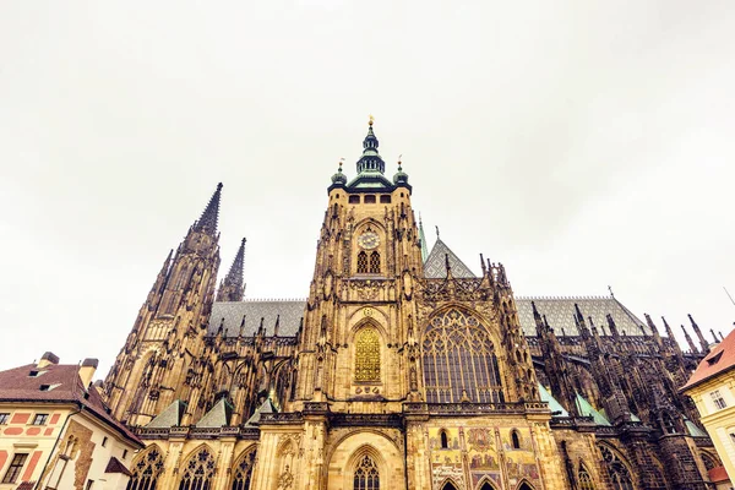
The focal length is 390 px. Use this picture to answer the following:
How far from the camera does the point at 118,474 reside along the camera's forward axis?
24.8 metres

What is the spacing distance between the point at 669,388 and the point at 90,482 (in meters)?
43.4

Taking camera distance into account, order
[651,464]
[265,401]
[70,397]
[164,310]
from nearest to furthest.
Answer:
1. [70,397]
2. [651,464]
3. [265,401]
4. [164,310]

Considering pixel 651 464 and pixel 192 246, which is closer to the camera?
pixel 651 464

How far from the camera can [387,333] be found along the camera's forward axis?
1169 inches

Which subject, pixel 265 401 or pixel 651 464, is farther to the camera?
pixel 265 401

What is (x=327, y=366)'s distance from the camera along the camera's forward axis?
89.9ft

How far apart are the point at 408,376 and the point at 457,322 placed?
618 cm

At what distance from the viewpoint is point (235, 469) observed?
1124 inches

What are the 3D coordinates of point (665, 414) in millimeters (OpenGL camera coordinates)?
(21534, -12249, -28297)

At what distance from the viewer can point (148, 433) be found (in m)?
30.0

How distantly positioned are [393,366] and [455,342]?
4.96 meters

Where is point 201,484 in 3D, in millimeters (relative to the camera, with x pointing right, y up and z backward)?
(-11950, -17242, -28219)

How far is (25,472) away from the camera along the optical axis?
64.5 ft

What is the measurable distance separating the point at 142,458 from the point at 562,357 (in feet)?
113

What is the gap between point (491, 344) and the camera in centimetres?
2875

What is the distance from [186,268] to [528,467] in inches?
1510

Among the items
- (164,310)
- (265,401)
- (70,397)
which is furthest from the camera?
(164,310)

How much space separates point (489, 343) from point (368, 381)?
9309mm

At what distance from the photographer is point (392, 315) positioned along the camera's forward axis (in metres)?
30.4

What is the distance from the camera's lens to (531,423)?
24297 mm

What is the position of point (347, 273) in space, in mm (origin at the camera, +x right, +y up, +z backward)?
(-1711, -2437, -33188)

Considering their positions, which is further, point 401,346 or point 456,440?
point 401,346
